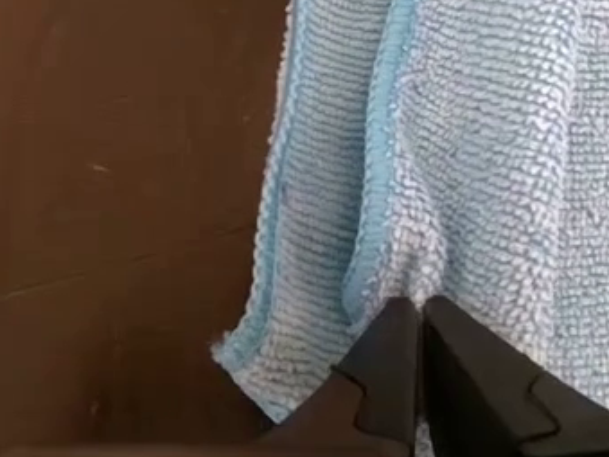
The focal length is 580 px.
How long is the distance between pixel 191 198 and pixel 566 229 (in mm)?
76

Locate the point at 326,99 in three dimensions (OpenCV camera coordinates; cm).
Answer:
(0.5, -2.6, 12.0)

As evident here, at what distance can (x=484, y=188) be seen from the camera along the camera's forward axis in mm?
110

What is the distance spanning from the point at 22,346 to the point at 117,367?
0.064ft

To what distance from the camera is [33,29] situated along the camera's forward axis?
12.7 cm

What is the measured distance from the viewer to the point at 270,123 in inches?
4.83

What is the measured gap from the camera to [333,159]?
0.118 meters

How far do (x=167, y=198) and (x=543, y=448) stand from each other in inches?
3.52

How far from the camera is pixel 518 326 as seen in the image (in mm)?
105

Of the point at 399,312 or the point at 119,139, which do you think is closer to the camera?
the point at 399,312

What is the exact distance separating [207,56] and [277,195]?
33 millimetres

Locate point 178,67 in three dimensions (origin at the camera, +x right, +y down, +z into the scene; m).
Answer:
(-0.026, -0.034, 0.125)

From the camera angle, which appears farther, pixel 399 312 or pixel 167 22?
pixel 167 22

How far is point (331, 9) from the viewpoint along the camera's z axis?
0.402 ft

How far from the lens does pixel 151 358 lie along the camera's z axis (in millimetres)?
119

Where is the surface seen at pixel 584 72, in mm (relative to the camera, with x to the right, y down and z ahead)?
(58, -32, 115)

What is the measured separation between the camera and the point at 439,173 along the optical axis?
0.113 metres

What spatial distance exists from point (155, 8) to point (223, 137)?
3.2cm

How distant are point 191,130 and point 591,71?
0.084 m

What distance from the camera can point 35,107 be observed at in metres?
0.126
